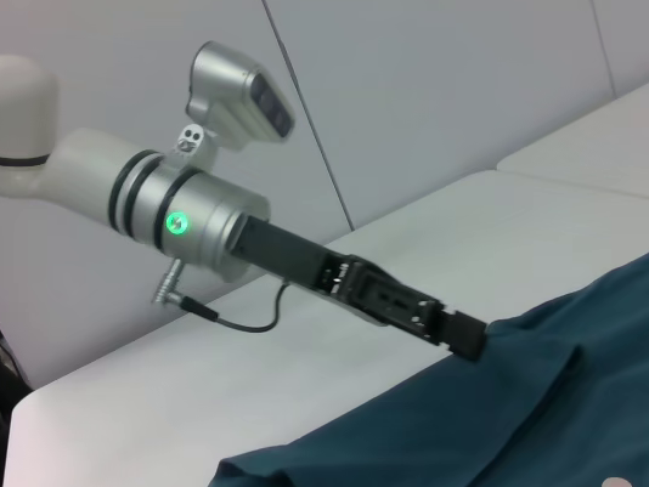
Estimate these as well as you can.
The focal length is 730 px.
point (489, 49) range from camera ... 87 cm.
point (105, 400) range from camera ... 70 cm.
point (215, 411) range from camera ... 60 cm.
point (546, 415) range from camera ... 43 cm.
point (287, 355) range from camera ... 64 cm.
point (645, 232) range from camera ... 59 cm.
